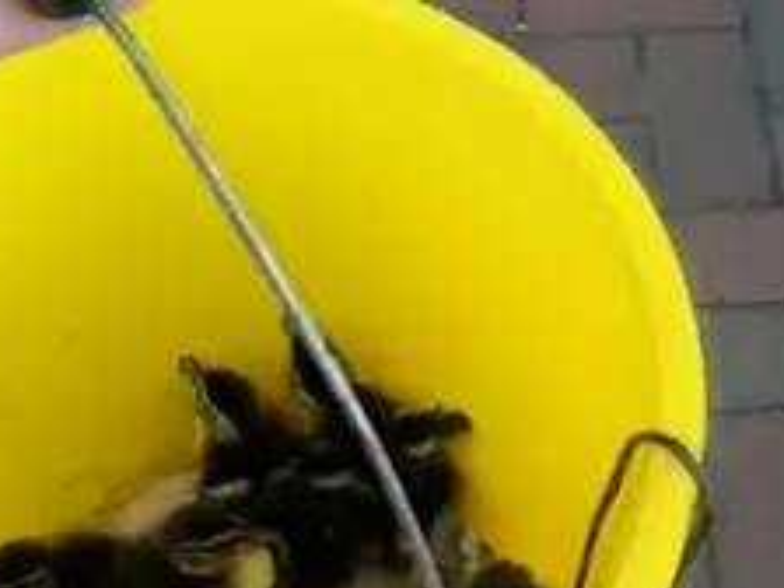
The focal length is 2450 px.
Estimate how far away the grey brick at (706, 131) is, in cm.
164.2
